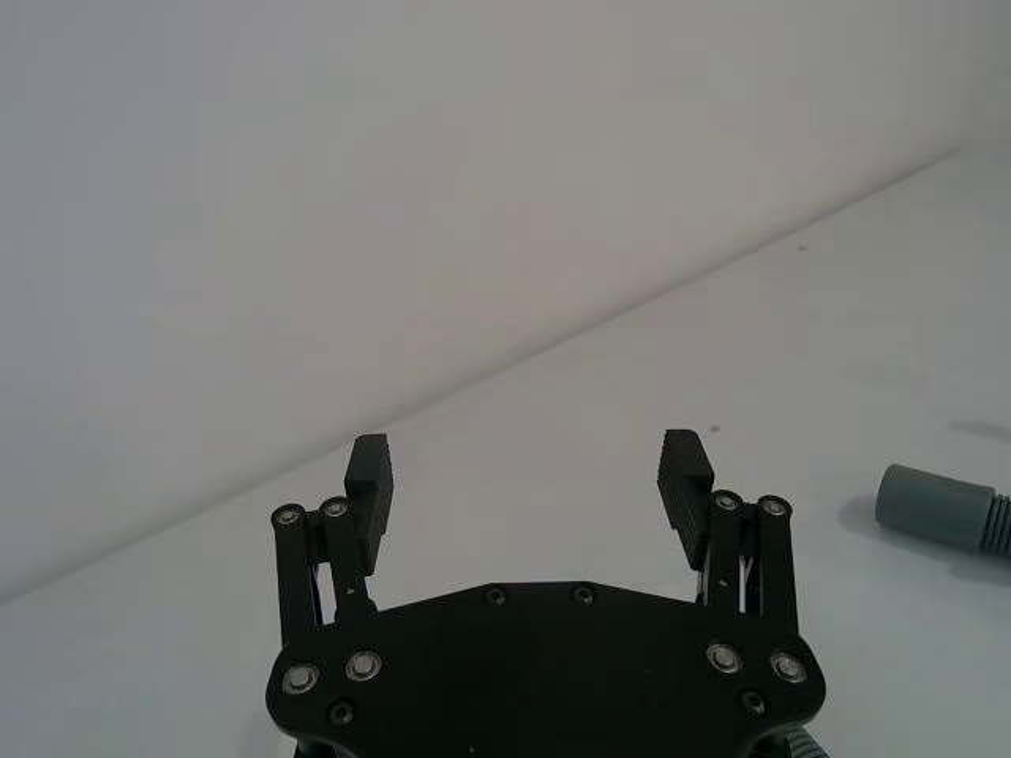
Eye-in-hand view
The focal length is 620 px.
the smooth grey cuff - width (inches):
1
